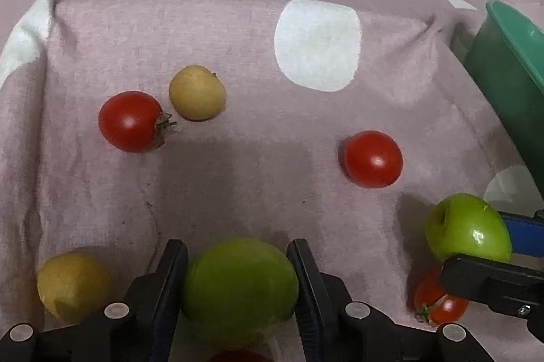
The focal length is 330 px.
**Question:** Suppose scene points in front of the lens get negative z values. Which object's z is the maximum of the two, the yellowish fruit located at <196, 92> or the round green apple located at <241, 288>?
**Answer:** the round green apple

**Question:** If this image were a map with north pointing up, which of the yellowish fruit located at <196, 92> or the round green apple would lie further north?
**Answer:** the yellowish fruit

